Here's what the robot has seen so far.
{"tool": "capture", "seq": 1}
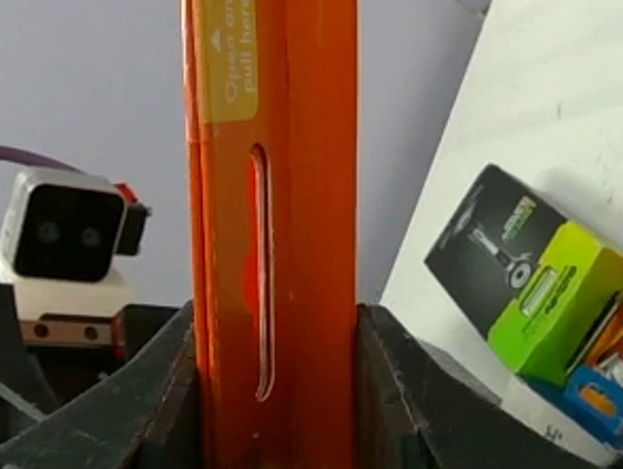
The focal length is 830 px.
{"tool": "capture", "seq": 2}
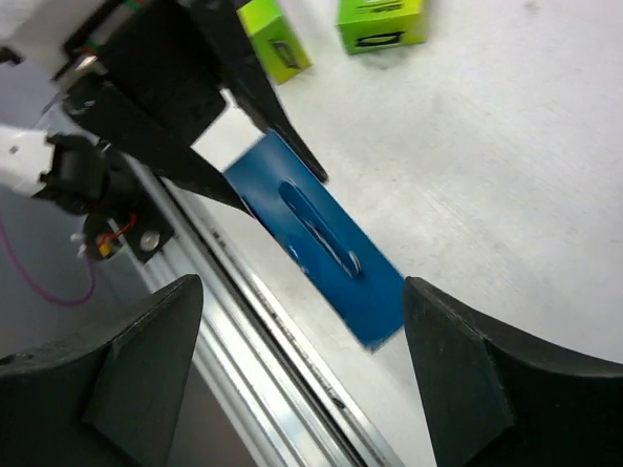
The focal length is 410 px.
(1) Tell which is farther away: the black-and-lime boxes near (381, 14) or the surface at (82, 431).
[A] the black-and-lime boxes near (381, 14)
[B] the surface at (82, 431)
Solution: A
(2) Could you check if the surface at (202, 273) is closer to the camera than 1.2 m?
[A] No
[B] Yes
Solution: B
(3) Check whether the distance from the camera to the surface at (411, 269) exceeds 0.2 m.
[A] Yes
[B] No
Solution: A
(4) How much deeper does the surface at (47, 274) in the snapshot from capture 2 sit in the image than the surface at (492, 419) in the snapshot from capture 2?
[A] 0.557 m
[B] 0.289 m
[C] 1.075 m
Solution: A
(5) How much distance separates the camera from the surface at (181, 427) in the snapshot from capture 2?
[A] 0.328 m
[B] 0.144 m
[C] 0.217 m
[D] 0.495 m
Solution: D
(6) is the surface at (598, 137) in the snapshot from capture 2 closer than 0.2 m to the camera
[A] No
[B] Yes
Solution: A
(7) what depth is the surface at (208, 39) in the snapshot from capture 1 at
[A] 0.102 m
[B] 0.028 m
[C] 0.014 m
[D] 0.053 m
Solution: A
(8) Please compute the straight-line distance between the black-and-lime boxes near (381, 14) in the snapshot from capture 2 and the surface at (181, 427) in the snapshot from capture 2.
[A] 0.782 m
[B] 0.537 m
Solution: B
